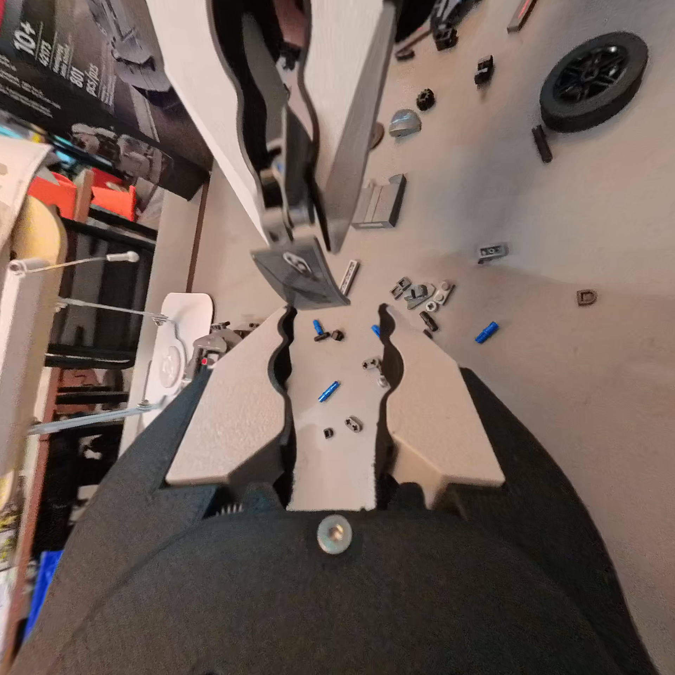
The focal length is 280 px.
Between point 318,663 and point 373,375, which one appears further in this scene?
point 373,375

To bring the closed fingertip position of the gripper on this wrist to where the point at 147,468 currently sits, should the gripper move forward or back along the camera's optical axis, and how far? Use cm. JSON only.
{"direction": "back", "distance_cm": 8.8}

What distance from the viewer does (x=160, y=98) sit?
0.375 metres

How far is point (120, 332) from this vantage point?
3.595 feet

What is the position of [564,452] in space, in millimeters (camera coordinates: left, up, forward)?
(-121, -61, 150)

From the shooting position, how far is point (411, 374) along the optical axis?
0.090m

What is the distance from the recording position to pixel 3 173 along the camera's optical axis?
276 mm

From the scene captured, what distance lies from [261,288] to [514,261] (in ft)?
0.813

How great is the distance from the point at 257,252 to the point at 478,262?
0.147 m

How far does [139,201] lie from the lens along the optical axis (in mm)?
2923

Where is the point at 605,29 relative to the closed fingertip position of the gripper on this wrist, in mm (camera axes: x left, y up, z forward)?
(-151, 159, 9)

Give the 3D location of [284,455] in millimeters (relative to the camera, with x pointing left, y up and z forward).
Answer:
(13, -30, 72)

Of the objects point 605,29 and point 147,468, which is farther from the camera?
point 605,29

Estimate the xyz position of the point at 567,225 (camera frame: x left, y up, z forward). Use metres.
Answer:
(-0.131, 0.064, 0.161)

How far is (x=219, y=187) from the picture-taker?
416 millimetres

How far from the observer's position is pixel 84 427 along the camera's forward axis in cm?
158.9

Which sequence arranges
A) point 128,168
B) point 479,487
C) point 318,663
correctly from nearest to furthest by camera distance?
1. point 318,663
2. point 479,487
3. point 128,168

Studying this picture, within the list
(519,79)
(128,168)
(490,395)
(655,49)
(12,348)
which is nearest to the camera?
(490,395)

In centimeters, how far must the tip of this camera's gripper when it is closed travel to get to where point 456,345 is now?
9.1

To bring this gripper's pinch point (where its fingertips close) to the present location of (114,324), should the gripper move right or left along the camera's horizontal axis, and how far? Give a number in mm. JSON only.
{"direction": "left", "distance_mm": 854}

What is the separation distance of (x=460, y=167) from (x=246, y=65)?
0.544ft

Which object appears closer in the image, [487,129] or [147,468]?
[147,468]

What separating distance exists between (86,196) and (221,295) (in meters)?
1.411

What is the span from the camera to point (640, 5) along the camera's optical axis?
152 millimetres

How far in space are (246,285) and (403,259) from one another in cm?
20.4

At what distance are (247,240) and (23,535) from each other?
5.813ft

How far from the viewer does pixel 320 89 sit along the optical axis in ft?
0.256
